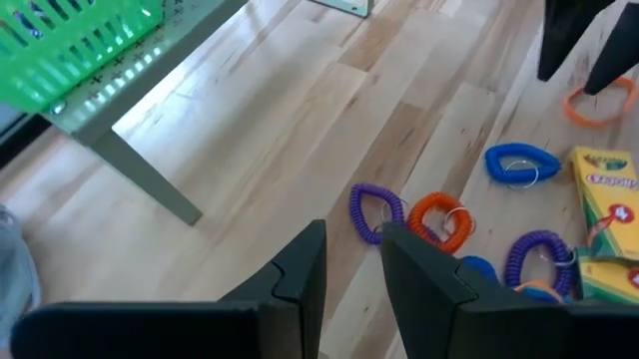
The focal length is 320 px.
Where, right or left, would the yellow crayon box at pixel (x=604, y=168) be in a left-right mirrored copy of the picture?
left

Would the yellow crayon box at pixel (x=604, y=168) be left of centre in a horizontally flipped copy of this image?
yes

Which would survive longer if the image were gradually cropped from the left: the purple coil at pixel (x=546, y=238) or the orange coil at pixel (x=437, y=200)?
the purple coil

